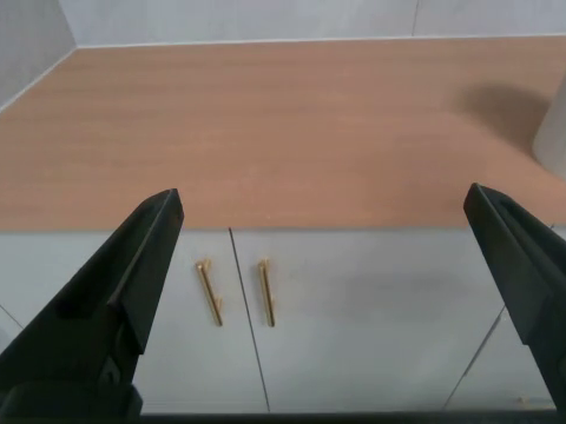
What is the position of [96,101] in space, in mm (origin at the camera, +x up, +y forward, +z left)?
(200, 704, 340)

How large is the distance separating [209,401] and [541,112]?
3.171ft

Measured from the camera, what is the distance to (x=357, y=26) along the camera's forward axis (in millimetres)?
870

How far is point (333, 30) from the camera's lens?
879mm

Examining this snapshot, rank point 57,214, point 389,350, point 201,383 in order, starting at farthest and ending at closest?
point 201,383, point 389,350, point 57,214

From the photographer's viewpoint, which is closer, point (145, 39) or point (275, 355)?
point (275, 355)

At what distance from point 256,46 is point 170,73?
0.731 ft

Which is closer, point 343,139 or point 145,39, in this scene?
point 343,139

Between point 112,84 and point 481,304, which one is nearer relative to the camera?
point 481,304

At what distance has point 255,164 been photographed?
529 millimetres

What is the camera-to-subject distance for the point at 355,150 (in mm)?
544

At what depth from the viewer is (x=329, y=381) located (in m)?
0.827

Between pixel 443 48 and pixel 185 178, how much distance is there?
2.182 feet

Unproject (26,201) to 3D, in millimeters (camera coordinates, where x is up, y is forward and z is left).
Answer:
(13, 493, 326)

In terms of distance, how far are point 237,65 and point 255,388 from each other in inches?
28.34

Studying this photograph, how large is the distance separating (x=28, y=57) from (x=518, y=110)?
0.902 meters

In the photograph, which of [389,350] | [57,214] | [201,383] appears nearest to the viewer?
[57,214]

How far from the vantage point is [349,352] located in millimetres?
714

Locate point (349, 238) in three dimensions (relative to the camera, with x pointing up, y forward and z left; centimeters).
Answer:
(-3.3, 46.9, -8.1)

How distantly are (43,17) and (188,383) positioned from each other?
0.842 meters

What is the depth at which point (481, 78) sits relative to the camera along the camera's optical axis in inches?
28.01

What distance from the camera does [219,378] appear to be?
84.5cm

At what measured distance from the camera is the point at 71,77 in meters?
0.797
